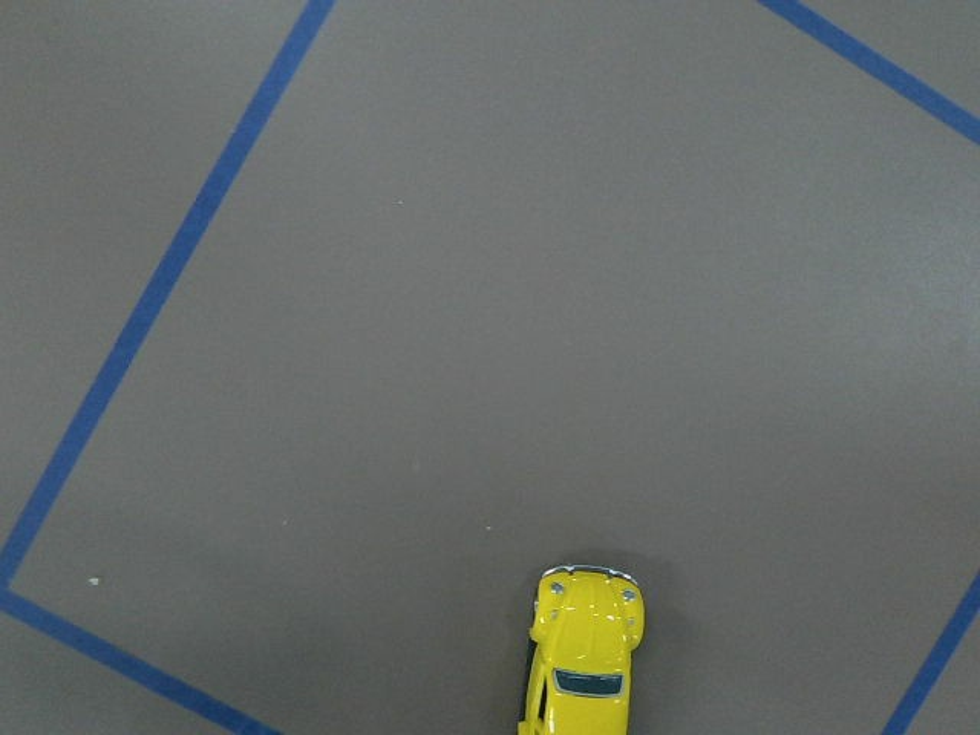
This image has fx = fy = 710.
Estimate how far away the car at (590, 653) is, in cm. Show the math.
Actual span ≈ 4.4 cm
Endpoints: (529, 646), (630, 659)
Span in pixels = √((630 - 529)² + (659 - 646)²) = 102 px
Depth = focal length × actual span / span in pixels = 710 × 4.4 / 102 = 30.6 cm
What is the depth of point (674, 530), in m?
0.33
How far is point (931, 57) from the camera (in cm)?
32.2
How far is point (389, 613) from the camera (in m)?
0.33
